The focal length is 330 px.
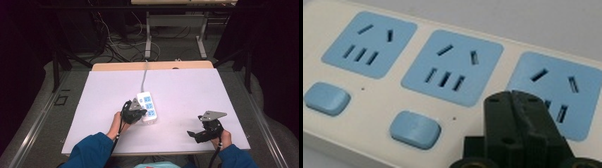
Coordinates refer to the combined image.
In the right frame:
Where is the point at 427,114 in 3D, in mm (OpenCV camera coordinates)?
(-9, 12, 127)

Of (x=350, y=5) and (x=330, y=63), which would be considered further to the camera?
(x=350, y=5)

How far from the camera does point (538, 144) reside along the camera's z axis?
78mm

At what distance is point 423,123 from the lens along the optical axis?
0.401ft

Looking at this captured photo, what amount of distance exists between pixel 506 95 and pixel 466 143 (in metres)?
0.03

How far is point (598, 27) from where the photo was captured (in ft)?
0.57

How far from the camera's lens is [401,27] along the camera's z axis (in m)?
0.16

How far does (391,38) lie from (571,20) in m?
0.10

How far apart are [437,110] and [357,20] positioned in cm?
6.8

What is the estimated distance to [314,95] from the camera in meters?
0.14

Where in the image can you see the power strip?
[417,87]

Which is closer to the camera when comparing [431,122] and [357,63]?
[431,122]

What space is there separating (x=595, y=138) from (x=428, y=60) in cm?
7.5

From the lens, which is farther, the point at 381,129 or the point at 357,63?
the point at 357,63

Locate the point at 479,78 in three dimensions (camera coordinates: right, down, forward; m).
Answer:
(0.011, -0.002, 0.132)

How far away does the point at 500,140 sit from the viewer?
8.2 cm

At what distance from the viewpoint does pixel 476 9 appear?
0.20 m

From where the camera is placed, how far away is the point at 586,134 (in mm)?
110
